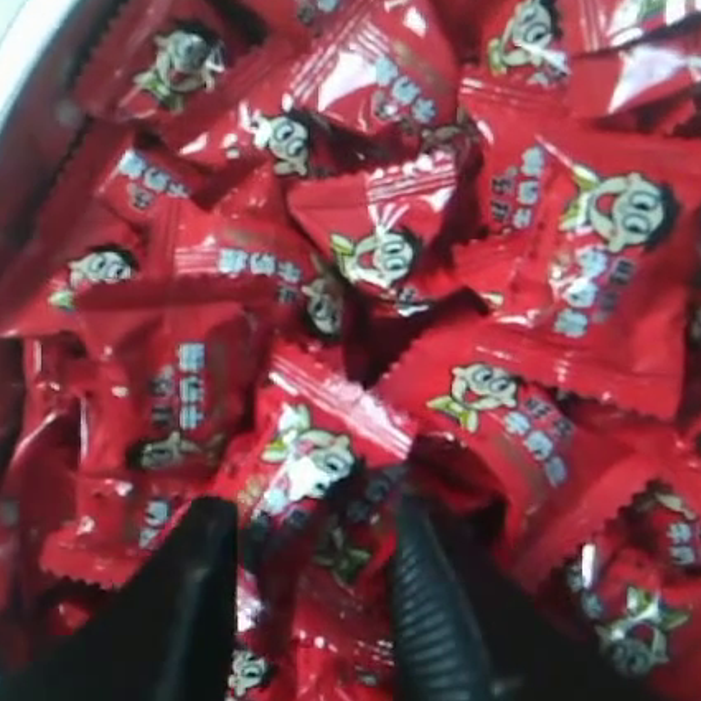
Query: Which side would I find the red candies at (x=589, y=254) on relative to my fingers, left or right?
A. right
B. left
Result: A
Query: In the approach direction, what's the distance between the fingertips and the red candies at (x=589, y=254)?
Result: 0.017 m.
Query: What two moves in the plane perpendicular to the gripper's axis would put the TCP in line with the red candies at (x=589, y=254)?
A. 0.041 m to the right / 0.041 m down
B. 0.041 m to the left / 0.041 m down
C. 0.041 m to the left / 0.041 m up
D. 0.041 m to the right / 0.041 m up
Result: D
